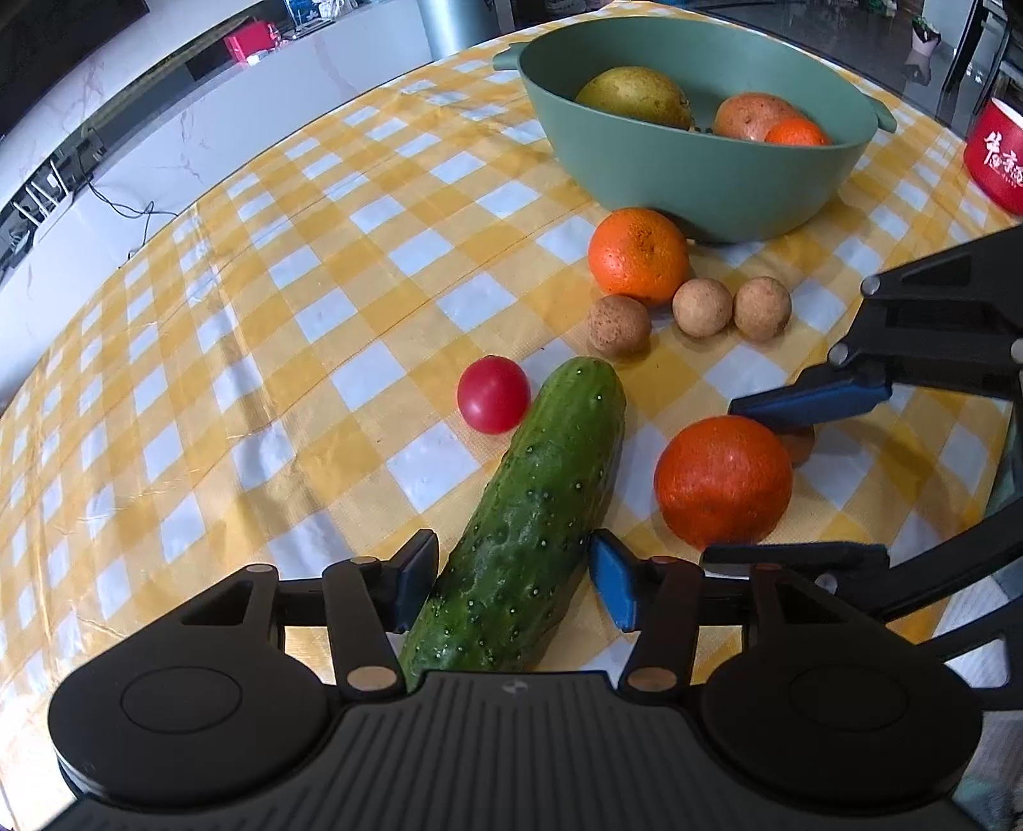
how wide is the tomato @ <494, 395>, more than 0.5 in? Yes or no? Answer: Yes.
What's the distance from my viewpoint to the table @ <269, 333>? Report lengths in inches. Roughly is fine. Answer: The depth is 9 in.
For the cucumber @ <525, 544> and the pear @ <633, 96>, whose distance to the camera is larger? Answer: The farther one is the pear.
